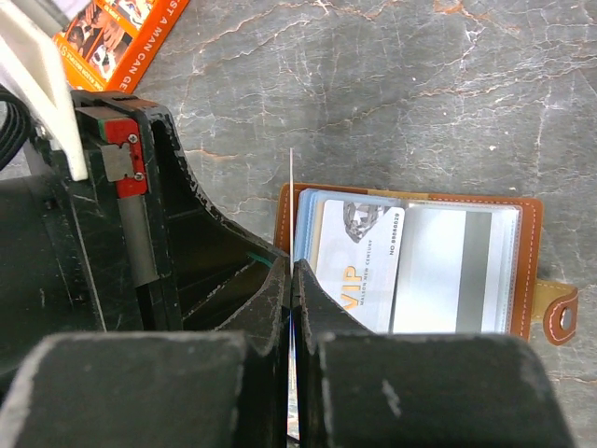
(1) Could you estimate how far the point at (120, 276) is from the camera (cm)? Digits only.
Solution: 10.3
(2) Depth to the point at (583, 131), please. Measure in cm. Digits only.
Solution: 19.5
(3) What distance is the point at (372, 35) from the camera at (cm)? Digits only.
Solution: 23.5
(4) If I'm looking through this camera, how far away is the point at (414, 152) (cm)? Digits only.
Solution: 22.6
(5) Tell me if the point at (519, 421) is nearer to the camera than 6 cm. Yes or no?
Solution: Yes
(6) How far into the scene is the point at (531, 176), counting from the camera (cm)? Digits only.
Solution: 20.3
